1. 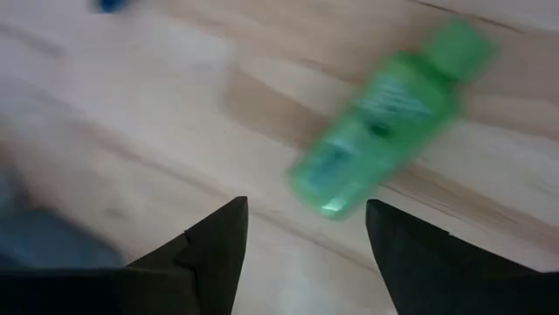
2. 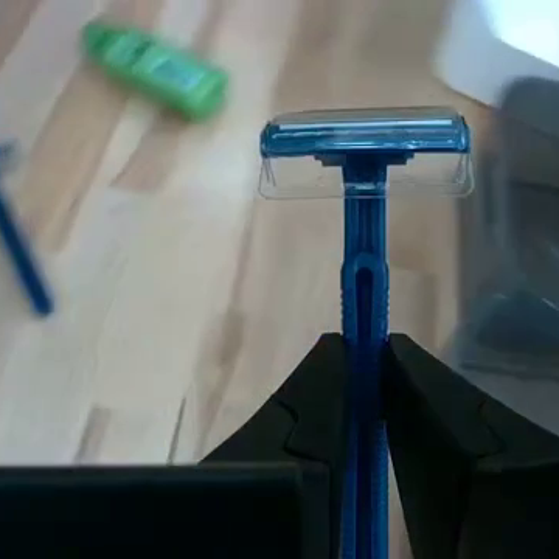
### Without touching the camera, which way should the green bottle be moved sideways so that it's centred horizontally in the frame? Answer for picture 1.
left

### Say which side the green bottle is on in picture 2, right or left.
left

